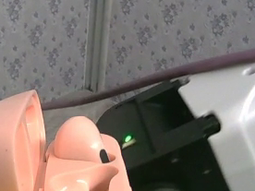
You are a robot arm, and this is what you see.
depth order pixel x=116, y=15 vs pixel x=27, y=190 - farther - Pixel x=116, y=15.
estimated depth of pixel x=10, y=175 - 67 millimetres.
pixel x=116, y=15 / pixel x=169, y=120 distance - 750 millimetres.
viewer distance to pixel x=113, y=47 - 949 millimetres.
pixel x=156, y=61 vs pixel x=109, y=190 nearer - Pixel x=109, y=190.
